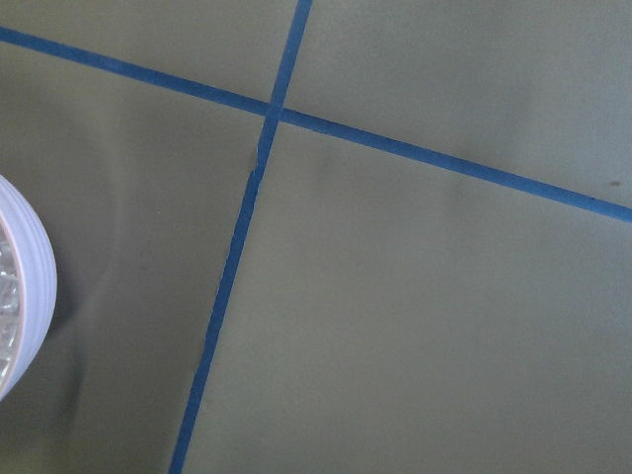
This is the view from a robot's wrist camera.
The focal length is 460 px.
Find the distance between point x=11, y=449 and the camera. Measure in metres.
0.355
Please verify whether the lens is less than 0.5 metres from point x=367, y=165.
yes
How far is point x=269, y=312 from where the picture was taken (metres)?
0.348
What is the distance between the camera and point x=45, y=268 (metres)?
0.280
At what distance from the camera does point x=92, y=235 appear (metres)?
0.342
